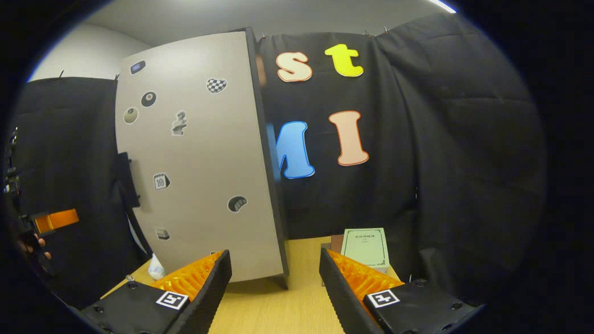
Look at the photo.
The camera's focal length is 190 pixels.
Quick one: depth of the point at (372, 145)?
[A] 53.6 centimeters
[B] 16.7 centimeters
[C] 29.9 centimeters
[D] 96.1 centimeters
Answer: D
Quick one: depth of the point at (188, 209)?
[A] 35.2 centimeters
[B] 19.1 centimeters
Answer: A
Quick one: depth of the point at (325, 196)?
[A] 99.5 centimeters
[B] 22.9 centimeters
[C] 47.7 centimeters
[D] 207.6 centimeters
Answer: A
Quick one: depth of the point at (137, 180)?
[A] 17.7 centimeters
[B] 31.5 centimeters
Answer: B
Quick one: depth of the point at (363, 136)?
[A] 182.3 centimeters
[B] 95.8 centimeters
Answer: B
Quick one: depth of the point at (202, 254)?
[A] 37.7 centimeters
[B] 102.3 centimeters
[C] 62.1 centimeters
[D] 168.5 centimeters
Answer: A
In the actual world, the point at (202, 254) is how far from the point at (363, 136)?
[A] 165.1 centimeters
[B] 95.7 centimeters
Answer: B
